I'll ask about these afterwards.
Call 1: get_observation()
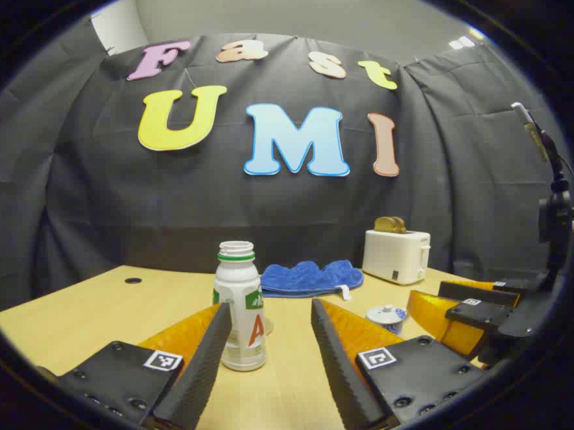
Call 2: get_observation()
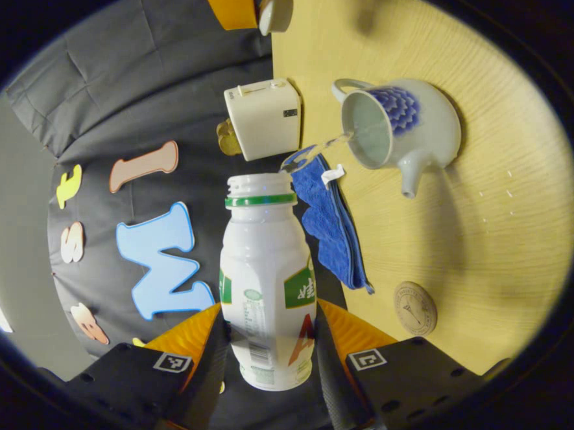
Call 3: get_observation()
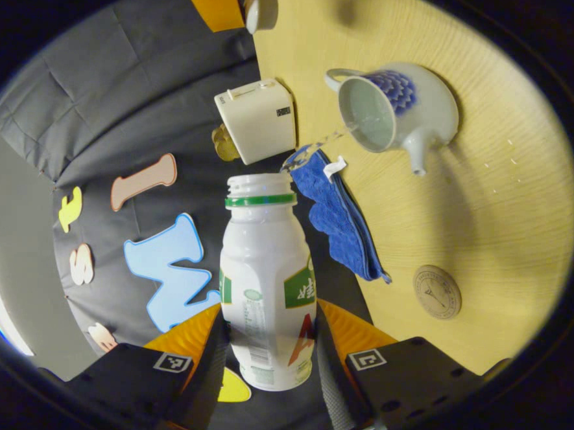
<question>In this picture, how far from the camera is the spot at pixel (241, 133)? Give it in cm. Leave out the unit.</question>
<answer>43.4</answer>
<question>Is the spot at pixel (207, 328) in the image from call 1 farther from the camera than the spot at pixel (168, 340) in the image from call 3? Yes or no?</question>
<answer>Yes.</answer>
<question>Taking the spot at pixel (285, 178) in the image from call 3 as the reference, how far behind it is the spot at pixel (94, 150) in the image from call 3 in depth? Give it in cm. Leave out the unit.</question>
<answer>45.1</answer>
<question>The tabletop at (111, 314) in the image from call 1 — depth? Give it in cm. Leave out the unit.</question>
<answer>27.1</answer>
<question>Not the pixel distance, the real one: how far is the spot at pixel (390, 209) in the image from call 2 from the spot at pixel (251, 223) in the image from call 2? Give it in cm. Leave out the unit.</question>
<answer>23.8</answer>
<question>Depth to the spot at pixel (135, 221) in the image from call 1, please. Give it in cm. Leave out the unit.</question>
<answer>58.2</answer>
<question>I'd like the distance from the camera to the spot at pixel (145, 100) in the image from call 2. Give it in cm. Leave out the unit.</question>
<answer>52.5</answer>
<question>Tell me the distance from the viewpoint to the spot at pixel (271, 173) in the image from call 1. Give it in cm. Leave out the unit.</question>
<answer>65.4</answer>
